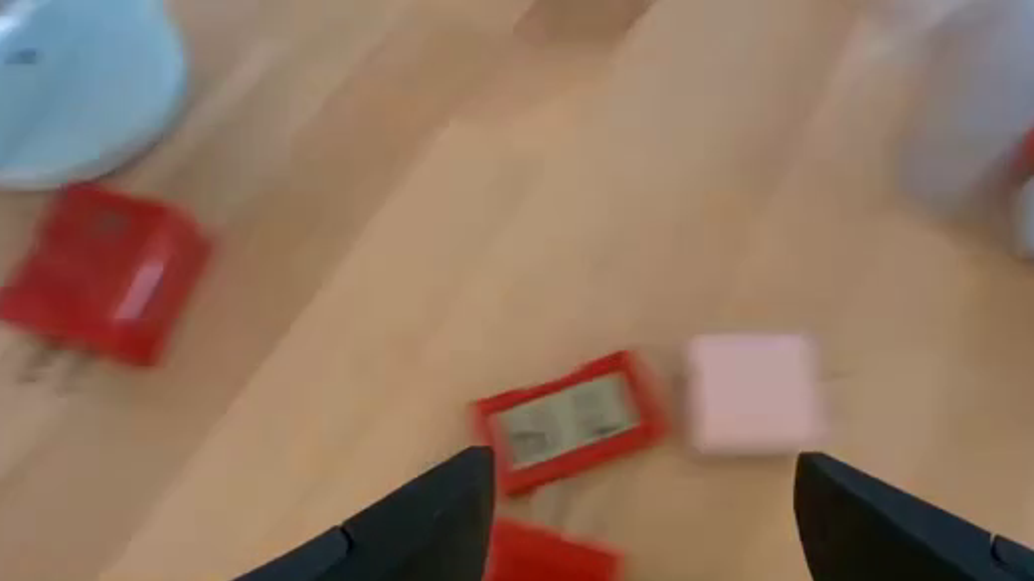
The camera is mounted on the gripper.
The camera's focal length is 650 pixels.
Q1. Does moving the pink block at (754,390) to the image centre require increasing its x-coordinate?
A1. no

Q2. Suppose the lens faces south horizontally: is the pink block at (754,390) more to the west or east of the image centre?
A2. west

